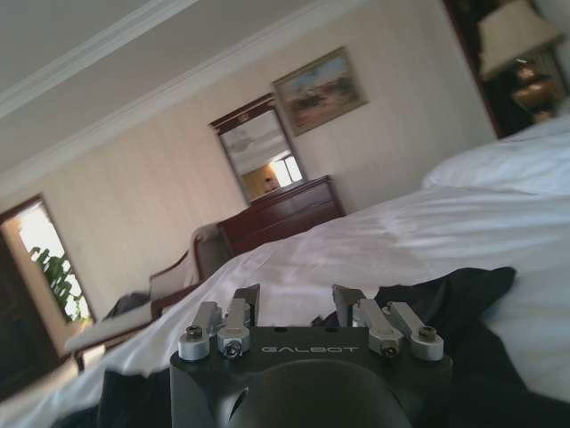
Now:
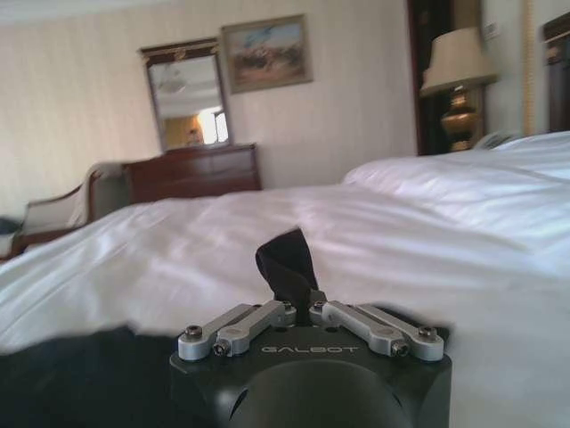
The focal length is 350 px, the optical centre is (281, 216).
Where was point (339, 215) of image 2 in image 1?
[422, 215]
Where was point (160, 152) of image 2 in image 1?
[246, 205]
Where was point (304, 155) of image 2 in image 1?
[378, 173]
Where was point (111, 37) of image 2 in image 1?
[186, 121]
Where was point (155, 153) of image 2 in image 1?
[242, 207]
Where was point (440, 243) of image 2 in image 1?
[519, 215]
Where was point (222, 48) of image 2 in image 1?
[277, 100]
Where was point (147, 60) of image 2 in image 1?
[217, 130]
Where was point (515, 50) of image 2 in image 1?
out of view
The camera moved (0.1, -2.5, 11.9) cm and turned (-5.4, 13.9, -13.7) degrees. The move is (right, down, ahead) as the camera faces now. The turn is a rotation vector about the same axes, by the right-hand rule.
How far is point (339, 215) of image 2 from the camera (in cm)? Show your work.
Match in image 1: (422, 215)
Lens distortion: small
Corrected for the turn = (422, 215) rotated by (5.4, -13.9, 13.7) degrees = (332, 205)
Shift in y = 205 - 215 = -10 px
Pixels from centre = 205 - 216 = -11 px
Depth = (focal length * move down - pixels from centre * move ahead) / shift = (350 * (-2.5) - (-11) * 11.9) / (-10) = (-875 - (-130.9)) / (-10) = -744.1 / (-10) = 74.4 cm
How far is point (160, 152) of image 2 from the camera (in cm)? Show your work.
Match in image 1: (246, 205)
Lens distortion: small
Corrected for the turn = (246, 205) rotated by (5.4, -13.9, 13.7) degrees = (164, 151)
Shift in x = 164 - 160 = 4 px, too small to triangulate
Depth by eye ~ 331.2 cm
